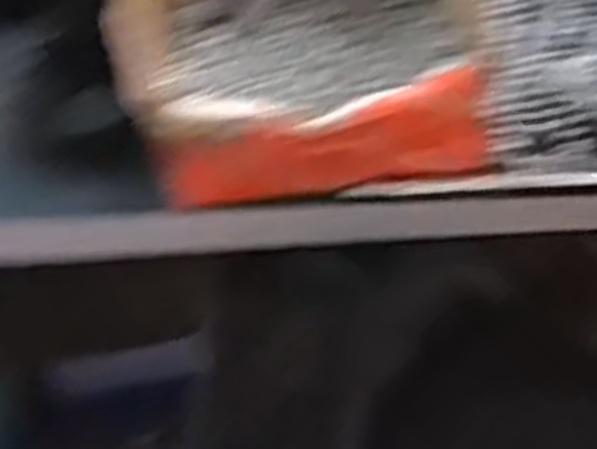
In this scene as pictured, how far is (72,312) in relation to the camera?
91.8cm

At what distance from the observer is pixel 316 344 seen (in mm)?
928

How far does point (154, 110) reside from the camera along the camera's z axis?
18.03 inches

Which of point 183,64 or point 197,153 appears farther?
point 183,64

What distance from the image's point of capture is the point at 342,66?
55.0 centimetres

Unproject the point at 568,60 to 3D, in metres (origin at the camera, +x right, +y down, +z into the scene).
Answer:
(0.129, -0.079, 0.525)

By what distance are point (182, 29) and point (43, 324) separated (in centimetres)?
44.5

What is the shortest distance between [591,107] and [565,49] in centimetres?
3.4

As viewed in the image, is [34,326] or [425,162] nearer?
[425,162]

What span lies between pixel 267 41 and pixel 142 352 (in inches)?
17.88

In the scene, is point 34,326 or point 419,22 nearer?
point 419,22

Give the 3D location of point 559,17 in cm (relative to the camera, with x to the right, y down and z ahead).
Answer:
(12.7, -10.1, 53.5)

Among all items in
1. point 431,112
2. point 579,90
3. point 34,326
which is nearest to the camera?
point 431,112

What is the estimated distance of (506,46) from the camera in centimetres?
52.2

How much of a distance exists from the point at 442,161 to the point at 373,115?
51mm

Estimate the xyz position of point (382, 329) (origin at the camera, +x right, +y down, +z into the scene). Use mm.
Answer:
(69, 85, 906)

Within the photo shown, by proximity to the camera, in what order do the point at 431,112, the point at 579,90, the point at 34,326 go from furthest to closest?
1. the point at 34,326
2. the point at 579,90
3. the point at 431,112

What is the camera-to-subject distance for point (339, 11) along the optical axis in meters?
0.557

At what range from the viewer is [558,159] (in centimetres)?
50.4

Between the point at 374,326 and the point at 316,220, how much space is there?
39.0 cm

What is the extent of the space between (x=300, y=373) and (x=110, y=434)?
6.57 inches

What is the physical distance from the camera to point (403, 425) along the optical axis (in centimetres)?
59.4

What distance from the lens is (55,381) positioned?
92.8 cm
